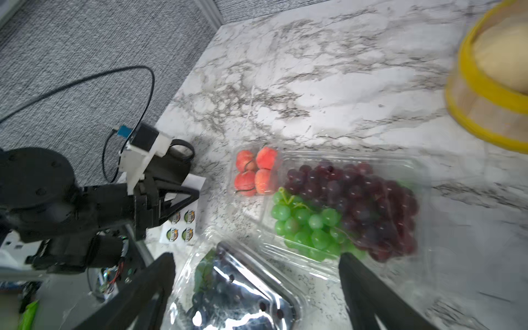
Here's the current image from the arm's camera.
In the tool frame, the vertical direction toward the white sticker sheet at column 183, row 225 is down.
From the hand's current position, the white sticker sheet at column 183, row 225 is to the left.
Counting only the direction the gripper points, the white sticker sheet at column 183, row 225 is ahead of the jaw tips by 234 millimeters.
